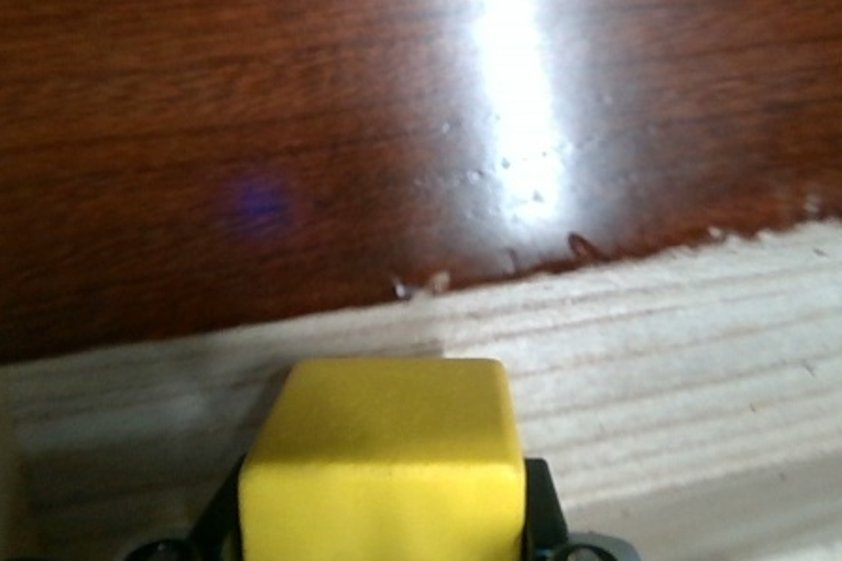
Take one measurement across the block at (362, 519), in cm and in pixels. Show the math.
Real size ≈ 4.7 cm
Edges: (242, 519), (522, 519)
Apparent size = 522 - 242 = 280 px
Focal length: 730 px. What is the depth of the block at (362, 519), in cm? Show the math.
Depth = focal length × real size / apparent size = 730 × 4.7 / 280 = 12.3 cm
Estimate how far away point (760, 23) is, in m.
0.107
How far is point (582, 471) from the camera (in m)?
0.207
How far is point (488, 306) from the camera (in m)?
0.195
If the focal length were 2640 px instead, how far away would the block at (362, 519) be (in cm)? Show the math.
Depth = focal length × real size / apparent size = 2640 × 4.7 / 280 = 44.3 cm
